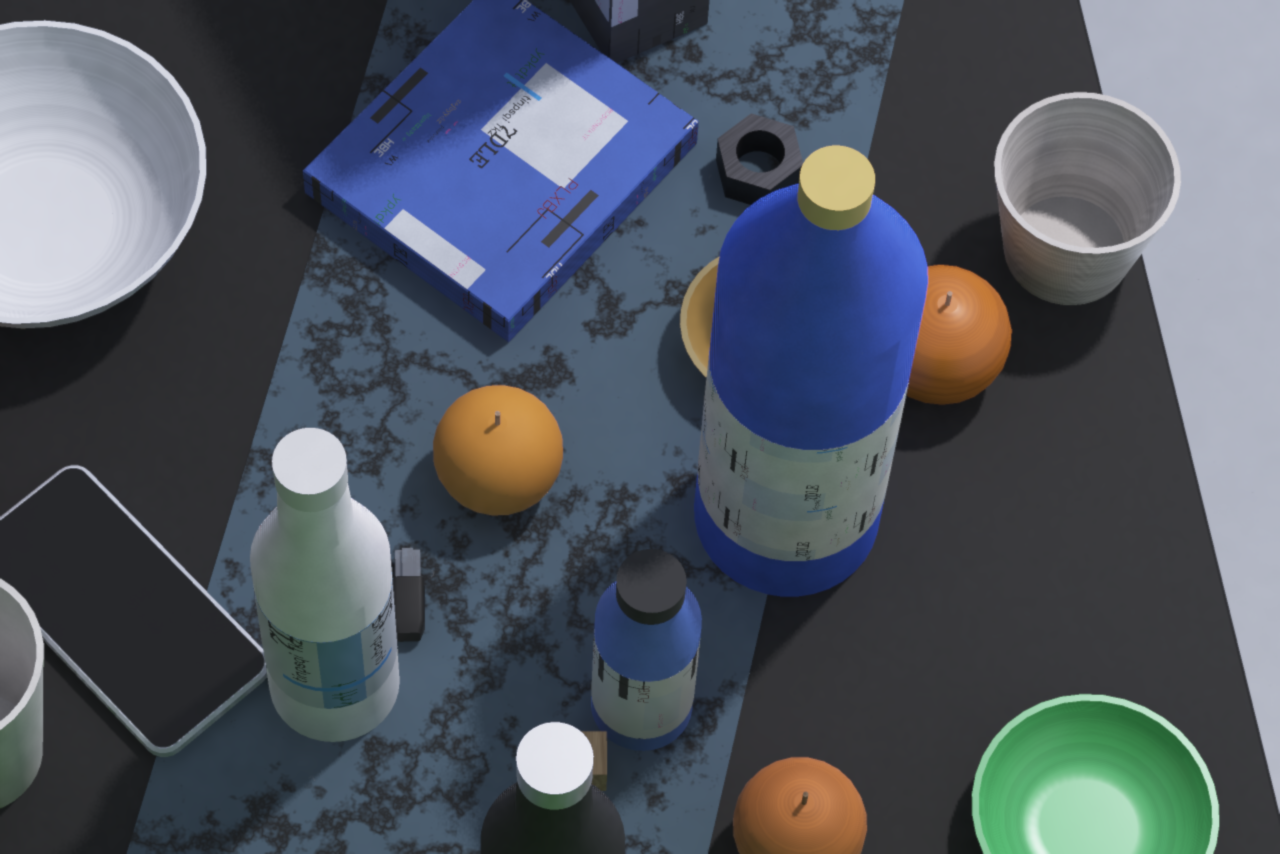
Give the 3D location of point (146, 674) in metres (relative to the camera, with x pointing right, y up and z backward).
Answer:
(-0.226, -0.114, -1.692)

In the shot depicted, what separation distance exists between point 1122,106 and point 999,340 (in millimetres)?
132

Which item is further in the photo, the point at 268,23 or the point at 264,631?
the point at 268,23

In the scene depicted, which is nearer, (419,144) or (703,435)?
(703,435)

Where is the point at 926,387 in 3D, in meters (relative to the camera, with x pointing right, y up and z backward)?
(0.135, 0.019, -1.739)

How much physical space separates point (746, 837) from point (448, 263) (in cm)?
32.9

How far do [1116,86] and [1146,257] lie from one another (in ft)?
0.520

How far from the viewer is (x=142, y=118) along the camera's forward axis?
1805 millimetres

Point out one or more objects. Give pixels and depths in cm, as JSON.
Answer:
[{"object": "box", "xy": [501, 160], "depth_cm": 180.4}, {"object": "nut", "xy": [758, 140], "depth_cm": 182.7}]

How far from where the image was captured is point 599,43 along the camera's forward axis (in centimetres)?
185.5

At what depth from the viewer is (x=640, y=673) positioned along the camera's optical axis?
1610 mm

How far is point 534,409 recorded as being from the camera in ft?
5.615

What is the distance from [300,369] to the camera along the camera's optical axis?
5.821ft

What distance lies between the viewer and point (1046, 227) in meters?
1.818

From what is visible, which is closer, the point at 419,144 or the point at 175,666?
the point at 175,666

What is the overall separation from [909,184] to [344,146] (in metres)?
0.280

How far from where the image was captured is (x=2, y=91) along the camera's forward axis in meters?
1.812

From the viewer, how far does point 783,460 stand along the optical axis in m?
1.602
